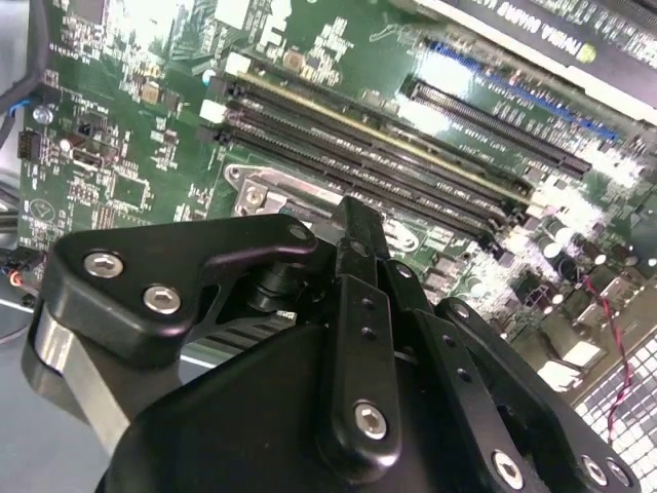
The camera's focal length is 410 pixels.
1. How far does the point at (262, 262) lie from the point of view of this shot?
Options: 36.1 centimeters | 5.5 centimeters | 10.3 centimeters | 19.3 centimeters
10.3 centimeters
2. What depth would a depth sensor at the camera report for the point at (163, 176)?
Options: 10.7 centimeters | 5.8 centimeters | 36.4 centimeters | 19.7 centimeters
19.7 centimeters
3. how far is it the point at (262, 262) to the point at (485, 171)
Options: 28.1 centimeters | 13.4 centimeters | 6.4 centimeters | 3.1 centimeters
13.4 centimeters
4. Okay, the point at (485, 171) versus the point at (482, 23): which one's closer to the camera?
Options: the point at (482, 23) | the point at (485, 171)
the point at (482, 23)
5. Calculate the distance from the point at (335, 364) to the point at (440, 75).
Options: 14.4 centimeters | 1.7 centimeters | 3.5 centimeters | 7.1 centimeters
14.4 centimeters
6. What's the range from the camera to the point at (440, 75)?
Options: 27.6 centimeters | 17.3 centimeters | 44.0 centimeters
17.3 centimeters
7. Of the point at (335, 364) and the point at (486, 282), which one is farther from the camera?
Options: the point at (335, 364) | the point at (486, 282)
the point at (486, 282)
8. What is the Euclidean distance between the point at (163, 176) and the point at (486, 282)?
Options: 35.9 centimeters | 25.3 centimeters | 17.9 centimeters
17.9 centimeters
